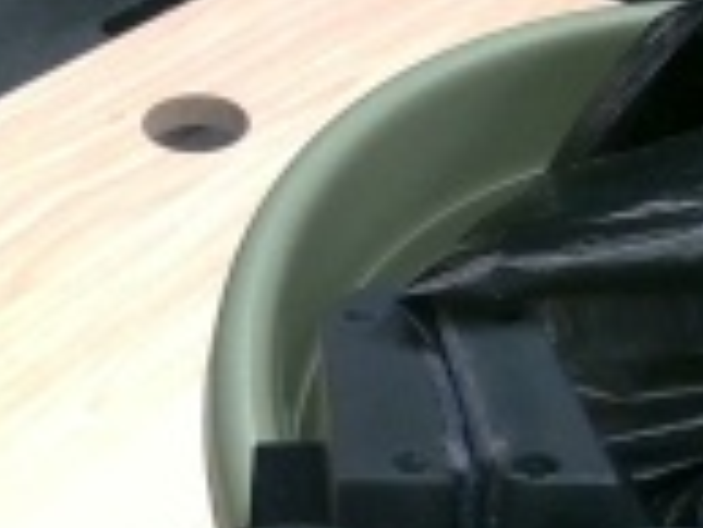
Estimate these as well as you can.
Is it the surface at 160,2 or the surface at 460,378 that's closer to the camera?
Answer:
The surface at 460,378
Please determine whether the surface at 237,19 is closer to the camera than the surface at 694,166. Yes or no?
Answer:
No
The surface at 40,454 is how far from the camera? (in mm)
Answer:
Approx. 397 mm
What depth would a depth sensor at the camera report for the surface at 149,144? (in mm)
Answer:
Approx. 543 mm
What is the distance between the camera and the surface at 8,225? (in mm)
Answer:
Approx. 490 mm
